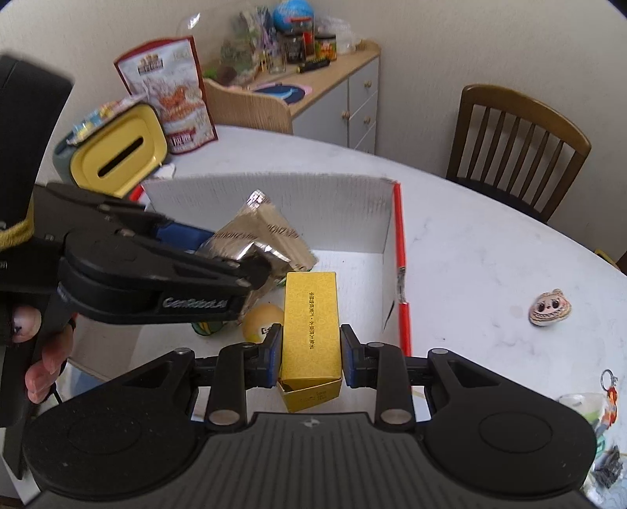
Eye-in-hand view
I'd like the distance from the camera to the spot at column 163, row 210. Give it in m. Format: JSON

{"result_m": 0.322}

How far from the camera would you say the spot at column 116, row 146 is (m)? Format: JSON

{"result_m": 0.374}

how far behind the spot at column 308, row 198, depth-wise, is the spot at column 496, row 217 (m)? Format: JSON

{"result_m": 0.078}

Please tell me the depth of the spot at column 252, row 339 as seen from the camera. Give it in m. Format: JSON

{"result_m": 0.249}

